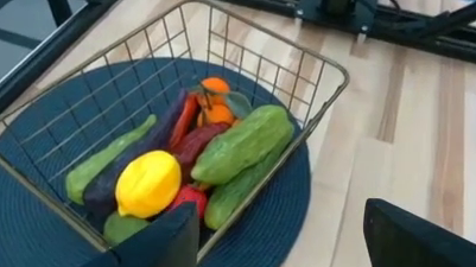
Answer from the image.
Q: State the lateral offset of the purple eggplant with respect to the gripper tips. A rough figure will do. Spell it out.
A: left by fifteen centimetres
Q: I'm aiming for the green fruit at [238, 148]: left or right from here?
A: left
